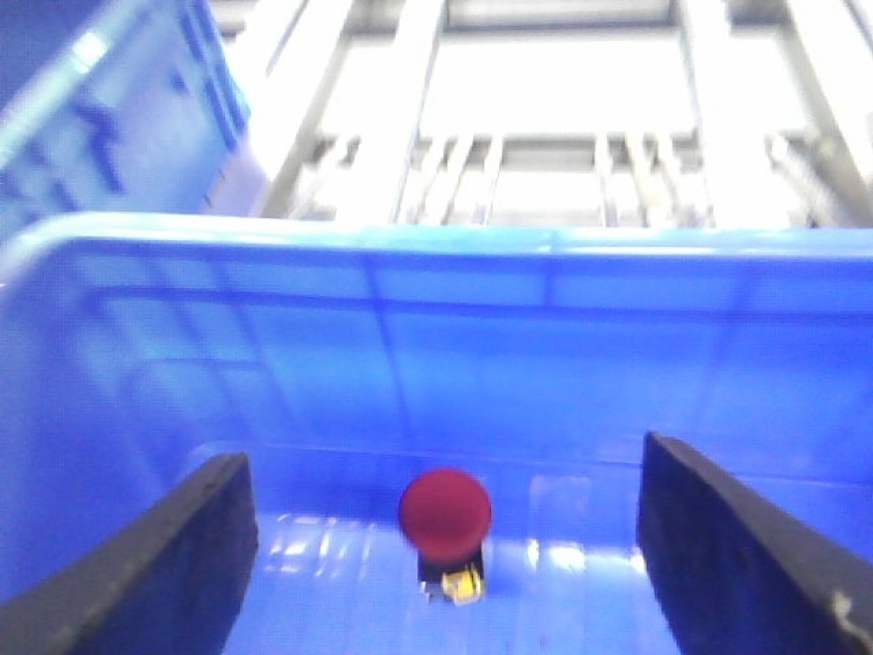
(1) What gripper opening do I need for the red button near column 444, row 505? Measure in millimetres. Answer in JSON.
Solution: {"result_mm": 36}
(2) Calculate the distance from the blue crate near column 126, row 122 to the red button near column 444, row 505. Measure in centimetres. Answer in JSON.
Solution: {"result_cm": 30.4}
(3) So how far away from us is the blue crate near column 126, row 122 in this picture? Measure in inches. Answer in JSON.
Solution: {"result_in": 16.2}
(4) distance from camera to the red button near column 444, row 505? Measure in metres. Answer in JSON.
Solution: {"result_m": 0.275}
